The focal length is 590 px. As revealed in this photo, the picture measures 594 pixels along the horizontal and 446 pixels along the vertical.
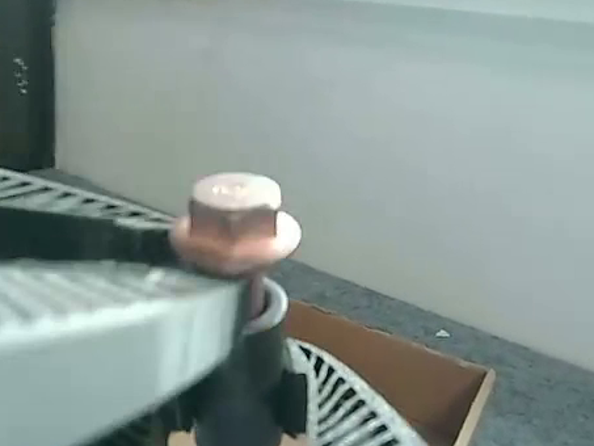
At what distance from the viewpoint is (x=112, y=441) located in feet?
0.293

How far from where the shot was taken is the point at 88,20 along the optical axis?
663 millimetres

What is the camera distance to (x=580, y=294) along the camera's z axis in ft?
1.427

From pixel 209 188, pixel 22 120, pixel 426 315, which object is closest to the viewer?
pixel 209 188

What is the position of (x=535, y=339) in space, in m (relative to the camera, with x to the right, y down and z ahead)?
(0.184, 0.090, 0.463)

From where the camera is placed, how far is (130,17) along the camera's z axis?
0.625 meters

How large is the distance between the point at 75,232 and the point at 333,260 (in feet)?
1.505

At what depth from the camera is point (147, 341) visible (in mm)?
75

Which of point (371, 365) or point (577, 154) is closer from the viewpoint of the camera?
point (371, 365)

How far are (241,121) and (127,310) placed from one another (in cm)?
51.2

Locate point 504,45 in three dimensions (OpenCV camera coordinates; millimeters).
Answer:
(144, -124, 422)

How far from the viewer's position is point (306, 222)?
55.9 centimetres

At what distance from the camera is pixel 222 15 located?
1.821ft

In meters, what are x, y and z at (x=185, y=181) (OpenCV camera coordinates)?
(-0.121, -0.045, 0.638)

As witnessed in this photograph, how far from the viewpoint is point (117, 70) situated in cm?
65.7

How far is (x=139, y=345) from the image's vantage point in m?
0.074

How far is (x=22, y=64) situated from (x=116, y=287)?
2.314 feet

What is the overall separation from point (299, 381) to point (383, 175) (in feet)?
1.320

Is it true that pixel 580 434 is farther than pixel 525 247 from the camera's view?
No

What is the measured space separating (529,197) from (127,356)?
0.413m

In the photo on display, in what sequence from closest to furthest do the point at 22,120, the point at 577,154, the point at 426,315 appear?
the point at 577,154 → the point at 426,315 → the point at 22,120

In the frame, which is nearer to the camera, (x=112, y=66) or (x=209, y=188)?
(x=209, y=188)

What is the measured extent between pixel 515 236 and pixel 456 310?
0.082 meters
